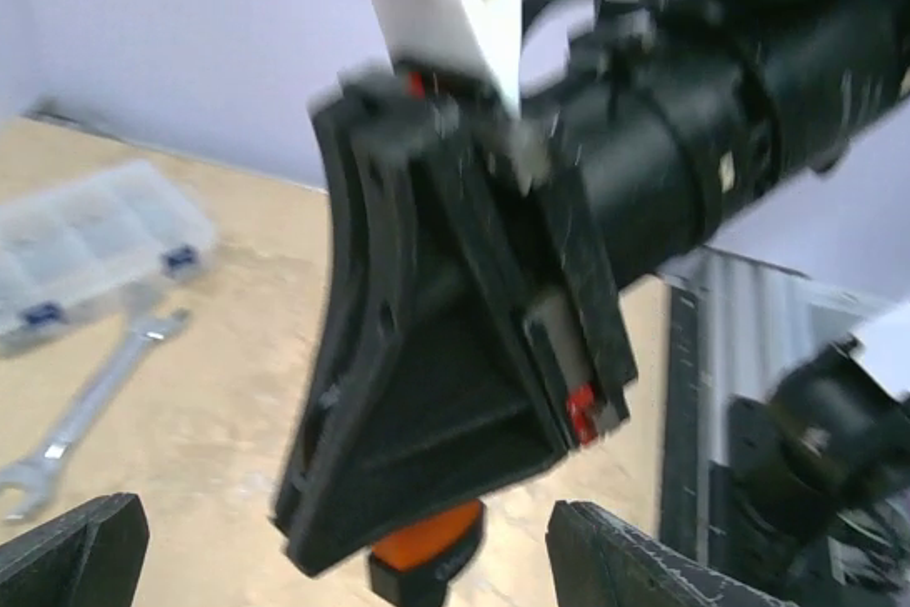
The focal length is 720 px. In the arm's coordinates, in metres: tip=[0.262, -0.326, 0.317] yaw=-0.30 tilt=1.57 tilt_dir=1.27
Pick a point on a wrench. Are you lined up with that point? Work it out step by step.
Wrench: at (30, 476)
Going straight down, the gripper lands: below the picture
Gap right in the picture ≈ -0.212 m
Gap up in the picture ≈ 0.202 m
Picture right, in the arm's axes = (cos(yaw), sin(yaw)) = (cos(-0.30), sin(-0.30)) = (0.955, -0.296)
Picture up, in the arm's axes = (-sin(yaw), cos(yaw)) = (0.296, 0.955)
Move = gap right × picture right + gap up × picture up = -0.212 × (0.955, -0.296) + 0.202 × (0.296, 0.955) = (-0.143, 0.256) m
New position = tip + move = (0.262, -0.326) + (-0.143, 0.256) = (0.119, -0.070) m
Length of the move = √((-0.143)² + 0.256²) = 0.293 m
Lined up (within 0.02 m)? 0.293 ≥ 0.02, so no
